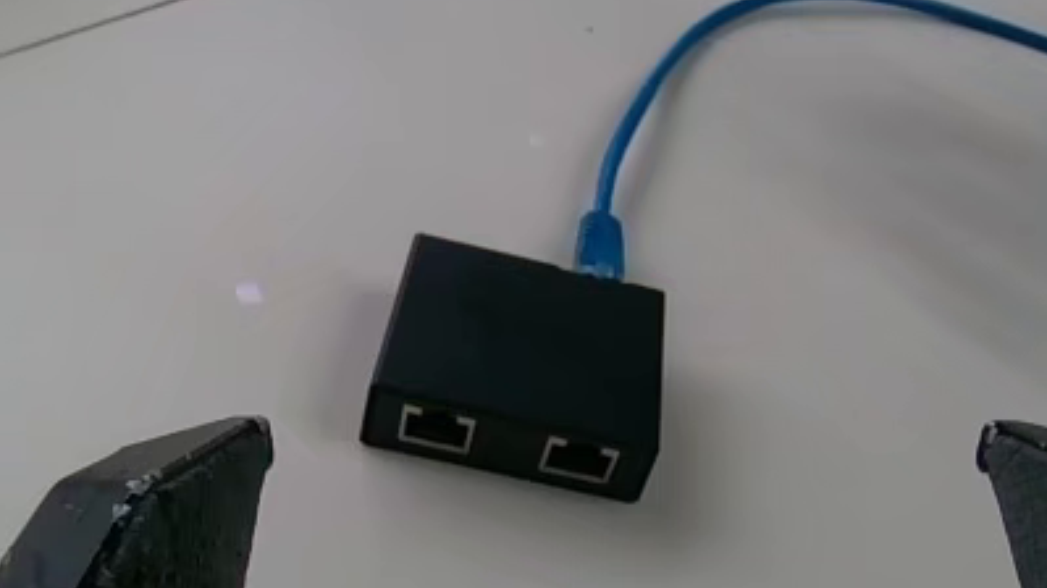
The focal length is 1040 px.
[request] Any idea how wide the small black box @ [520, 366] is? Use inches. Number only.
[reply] 2.0
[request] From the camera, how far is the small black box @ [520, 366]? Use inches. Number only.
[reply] 7.4
